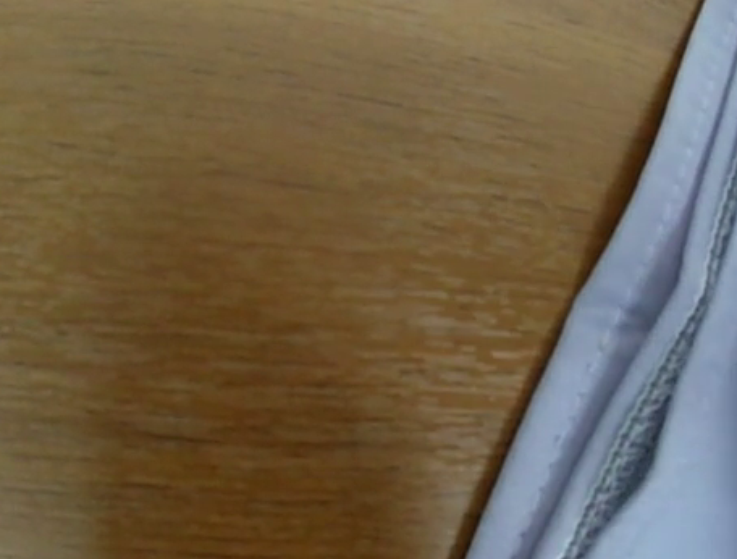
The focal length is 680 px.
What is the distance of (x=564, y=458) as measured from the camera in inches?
3.43

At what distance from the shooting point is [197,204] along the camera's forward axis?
8.4cm

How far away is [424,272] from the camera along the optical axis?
0.089 metres

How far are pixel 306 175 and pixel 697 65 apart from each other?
64mm

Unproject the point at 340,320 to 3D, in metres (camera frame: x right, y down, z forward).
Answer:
(-0.004, 0.005, 0.086)

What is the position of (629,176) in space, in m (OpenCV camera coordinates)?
(0.038, -0.016, 0.095)

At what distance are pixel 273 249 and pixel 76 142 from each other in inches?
1.17

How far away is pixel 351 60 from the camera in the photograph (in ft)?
0.288

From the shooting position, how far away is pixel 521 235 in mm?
91

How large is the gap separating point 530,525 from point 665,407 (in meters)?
0.026

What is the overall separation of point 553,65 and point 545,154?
0.046ft

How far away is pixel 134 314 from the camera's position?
8.2cm

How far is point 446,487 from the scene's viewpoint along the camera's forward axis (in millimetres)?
88

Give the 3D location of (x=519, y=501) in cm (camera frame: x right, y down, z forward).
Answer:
(2.0, 3.0, 8.7)

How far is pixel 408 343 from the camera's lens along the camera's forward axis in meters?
0.088

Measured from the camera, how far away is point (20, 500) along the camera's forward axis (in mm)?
78

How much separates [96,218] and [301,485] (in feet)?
0.141

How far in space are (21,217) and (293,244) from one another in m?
0.036
